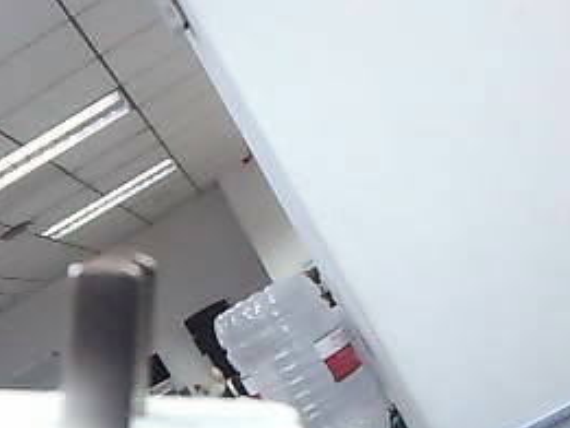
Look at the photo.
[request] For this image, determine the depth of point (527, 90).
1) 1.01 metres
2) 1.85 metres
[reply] 2) 1.85 metres
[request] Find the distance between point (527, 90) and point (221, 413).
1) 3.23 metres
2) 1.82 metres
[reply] 2) 1.82 metres
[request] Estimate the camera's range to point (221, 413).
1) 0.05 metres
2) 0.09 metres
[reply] 2) 0.09 metres
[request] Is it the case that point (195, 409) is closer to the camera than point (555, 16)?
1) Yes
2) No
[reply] 1) Yes
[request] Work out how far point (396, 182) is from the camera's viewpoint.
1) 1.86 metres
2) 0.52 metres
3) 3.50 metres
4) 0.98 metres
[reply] 1) 1.86 metres
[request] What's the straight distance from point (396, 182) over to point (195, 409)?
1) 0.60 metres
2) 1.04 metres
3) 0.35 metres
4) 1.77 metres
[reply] 4) 1.77 metres
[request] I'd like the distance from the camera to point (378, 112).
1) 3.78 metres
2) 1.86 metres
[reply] 2) 1.86 metres
